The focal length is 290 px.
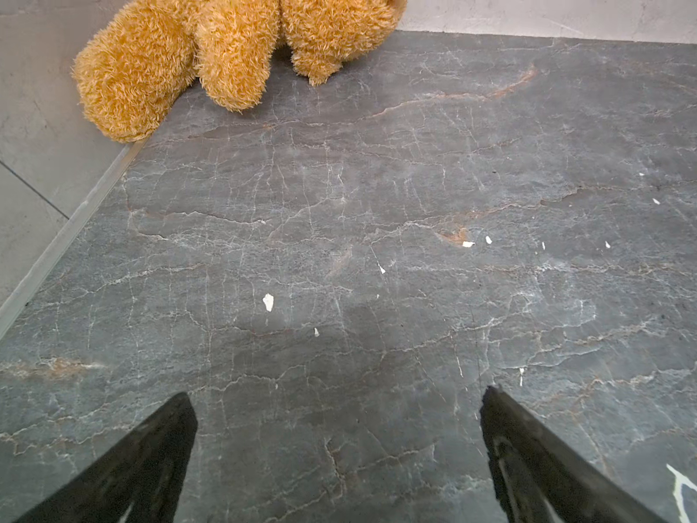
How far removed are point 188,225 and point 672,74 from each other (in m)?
0.456

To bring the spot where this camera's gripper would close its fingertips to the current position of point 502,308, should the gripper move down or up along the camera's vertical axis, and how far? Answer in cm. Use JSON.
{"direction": "up", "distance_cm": 2.3}

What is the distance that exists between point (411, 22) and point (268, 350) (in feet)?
1.200

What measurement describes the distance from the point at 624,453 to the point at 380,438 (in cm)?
10.6

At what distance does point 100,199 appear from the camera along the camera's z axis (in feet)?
0.734

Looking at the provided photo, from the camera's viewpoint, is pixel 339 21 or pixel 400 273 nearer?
pixel 400 273

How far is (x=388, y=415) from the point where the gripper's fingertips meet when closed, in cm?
5.6

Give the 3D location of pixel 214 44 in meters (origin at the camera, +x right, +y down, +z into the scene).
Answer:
(-0.093, -0.142, 0.197)

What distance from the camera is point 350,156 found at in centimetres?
23.6

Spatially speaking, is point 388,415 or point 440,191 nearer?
point 388,415

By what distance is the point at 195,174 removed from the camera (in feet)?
0.757

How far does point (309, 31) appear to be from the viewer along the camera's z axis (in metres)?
0.234

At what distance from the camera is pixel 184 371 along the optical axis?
155mm

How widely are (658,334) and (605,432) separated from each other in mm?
63

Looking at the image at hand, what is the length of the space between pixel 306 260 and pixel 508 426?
135mm

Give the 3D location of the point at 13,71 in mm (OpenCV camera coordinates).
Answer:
(-242, -128, 198)

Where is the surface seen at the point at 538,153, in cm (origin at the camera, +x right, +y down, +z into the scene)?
(14.8, -7.9, 23.3)

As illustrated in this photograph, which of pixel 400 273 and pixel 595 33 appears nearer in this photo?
pixel 400 273

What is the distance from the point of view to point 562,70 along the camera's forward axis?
295mm

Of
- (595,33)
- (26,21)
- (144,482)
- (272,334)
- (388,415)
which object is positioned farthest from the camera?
(595,33)

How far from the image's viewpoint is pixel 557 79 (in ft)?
0.939

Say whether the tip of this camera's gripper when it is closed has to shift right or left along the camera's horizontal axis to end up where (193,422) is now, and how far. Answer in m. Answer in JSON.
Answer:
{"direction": "left", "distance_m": 0.047}

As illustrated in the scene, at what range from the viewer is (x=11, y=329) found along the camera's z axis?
16.8 centimetres

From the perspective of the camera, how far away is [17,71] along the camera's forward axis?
20.0 cm

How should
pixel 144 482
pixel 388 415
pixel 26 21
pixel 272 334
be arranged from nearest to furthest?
pixel 144 482
pixel 388 415
pixel 272 334
pixel 26 21

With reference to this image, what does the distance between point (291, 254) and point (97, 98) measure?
0.679 feet

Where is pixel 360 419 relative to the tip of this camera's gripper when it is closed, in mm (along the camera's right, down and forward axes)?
(9, 23, 46)
